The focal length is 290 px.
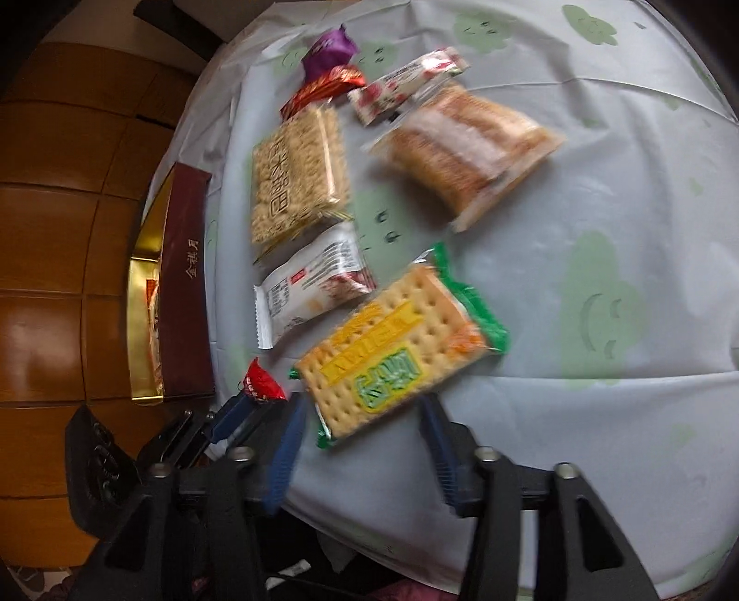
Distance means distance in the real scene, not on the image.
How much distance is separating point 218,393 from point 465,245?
0.240 metres

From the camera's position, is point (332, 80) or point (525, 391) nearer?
point (525, 391)

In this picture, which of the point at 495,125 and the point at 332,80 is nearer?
the point at 495,125

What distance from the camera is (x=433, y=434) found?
0.088 metres

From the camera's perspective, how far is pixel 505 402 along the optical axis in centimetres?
11.1

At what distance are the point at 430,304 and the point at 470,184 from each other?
0.055 metres

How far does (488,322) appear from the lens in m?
0.109

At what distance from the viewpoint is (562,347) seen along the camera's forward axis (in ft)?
0.325

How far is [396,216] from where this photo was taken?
0.144 m

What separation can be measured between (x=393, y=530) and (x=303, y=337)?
13.3cm

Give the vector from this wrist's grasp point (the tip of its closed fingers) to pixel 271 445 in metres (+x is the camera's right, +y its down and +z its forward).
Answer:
(-0.030, 0.003, -0.047)

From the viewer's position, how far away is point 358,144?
16.0 cm

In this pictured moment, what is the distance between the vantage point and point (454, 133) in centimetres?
10.6

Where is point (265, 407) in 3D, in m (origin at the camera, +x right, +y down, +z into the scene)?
(-0.064, 0.056, 0.176)

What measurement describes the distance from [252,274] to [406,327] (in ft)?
0.463

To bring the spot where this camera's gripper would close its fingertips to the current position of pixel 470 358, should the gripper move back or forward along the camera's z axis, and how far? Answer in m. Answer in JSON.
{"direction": "back", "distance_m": 0.023}

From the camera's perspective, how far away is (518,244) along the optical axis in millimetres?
111

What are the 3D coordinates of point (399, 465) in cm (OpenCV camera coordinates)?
(1.9, 7.6, 13.7)

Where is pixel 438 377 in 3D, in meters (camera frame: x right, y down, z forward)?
(0.030, 0.022, 0.110)

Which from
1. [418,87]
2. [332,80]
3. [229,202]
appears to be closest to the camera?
[418,87]

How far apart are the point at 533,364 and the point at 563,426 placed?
32mm

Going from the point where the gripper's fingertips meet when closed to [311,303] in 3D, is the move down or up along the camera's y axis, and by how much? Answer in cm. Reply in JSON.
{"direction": "up", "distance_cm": 4.8}

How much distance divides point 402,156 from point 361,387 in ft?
0.383

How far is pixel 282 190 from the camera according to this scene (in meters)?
0.163

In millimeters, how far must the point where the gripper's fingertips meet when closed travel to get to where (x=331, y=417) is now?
20

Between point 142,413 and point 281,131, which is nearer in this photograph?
point 281,131

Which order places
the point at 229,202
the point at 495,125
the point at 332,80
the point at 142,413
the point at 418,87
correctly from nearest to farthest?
the point at 495,125, the point at 418,87, the point at 332,80, the point at 229,202, the point at 142,413
